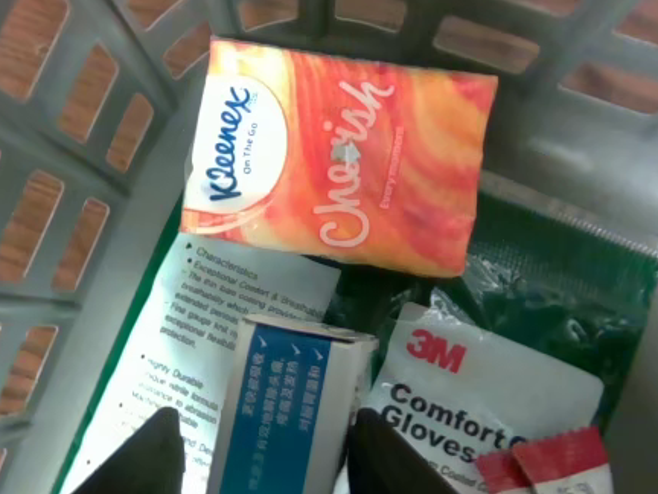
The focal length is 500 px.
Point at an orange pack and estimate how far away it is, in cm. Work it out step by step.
Location: (340, 139)
Edge pixels: (196, 132), (477, 179)
Size in pixels = sqrt((477 - 196)**2 + (179 - 132)**2) = 285 px
Physical size ~ 7.2 cm
Distance = focal length * physical size / size in pixels = 500 * 7.2 / 285 = 12.6 cm
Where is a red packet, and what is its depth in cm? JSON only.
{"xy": [564, 462], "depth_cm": 12.6}
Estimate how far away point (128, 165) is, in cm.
13.9
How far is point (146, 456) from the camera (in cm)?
7.4
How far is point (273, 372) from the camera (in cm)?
8.3
